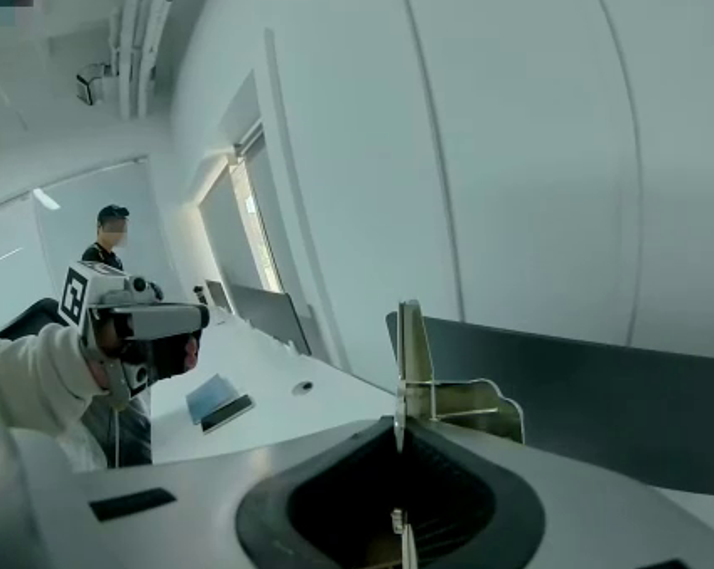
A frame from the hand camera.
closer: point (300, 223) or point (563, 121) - point (563, 121)
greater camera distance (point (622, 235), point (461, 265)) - point (461, 265)
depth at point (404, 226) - 50.8cm
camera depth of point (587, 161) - 23.9cm
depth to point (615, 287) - 25.5cm
